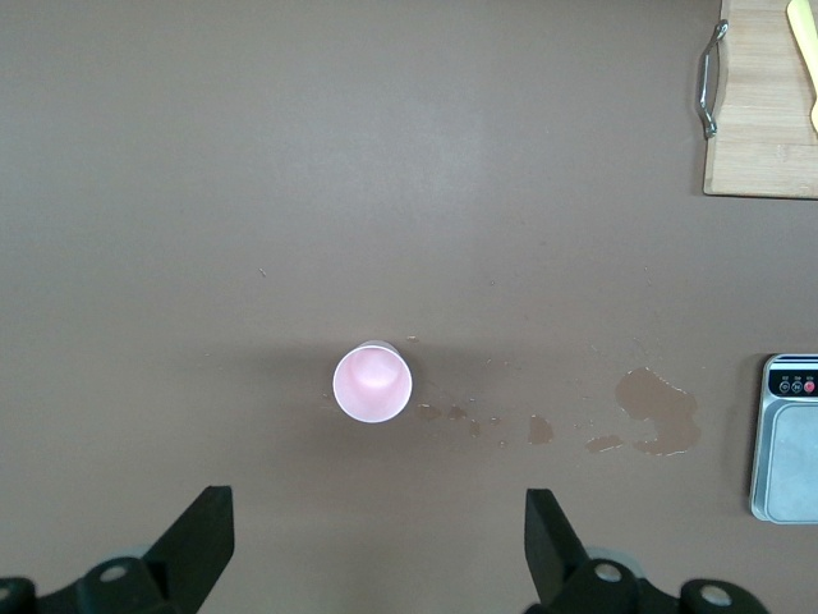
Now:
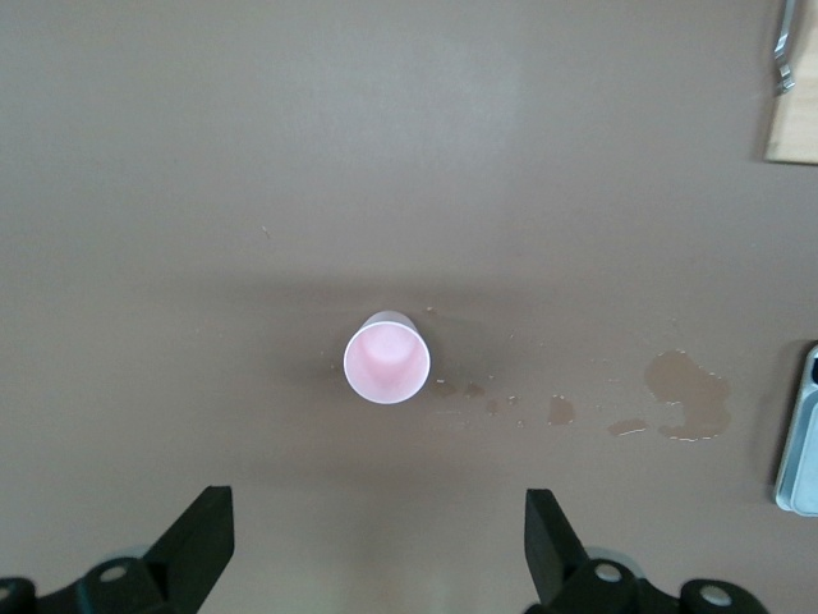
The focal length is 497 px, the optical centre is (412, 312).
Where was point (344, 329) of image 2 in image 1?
[334, 360]
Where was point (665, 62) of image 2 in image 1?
[607, 113]
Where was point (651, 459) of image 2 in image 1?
[629, 475]
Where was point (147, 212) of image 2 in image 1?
[154, 258]
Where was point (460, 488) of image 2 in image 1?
[449, 510]
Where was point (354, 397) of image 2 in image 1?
[345, 423]
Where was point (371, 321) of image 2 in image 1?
[357, 347]
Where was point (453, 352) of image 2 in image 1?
[435, 377]
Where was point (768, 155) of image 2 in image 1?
[705, 189]
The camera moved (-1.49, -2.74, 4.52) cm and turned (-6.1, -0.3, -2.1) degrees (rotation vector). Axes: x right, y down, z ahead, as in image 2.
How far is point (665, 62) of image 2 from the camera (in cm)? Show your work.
Same point in image 1: (607, 113)
Lens distortion: small
Without the rotation = (607, 113) rotated by (6.1, 0.3, 2.1) degrees = (628, 56)
Parallax in x = 628 - 665 = -37 px
Pixels from centre = 628 - 412 = 216 px
Depth = (focal length * move right - pixels from centre * move ahead) / parallax = (497 * (-1.49) - 216 * 4.52) / (-37) = (-740.53 - 976.32) / (-37) = -1716.85 / (-37) = 46.4 cm
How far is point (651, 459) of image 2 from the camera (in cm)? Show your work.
Same point in image 1: (629, 475)
Lens distortion: small
Without the rotation = (629, 475) rotated by (6.1, 0.3, 2.1) degrees = (621, 426)
Parallax in y = 426 - 459 = -33 px
Pixels from centre = 426 - 312 = 114 px
Depth = (focal length * move down - pixels from centre * move ahead) / parallax = (497 * (-2.74) - 114 * 4.52) / (-33) = (-1361.78 - 515.28) / (-33) = -1877.06 / (-33) = 56.9 cm
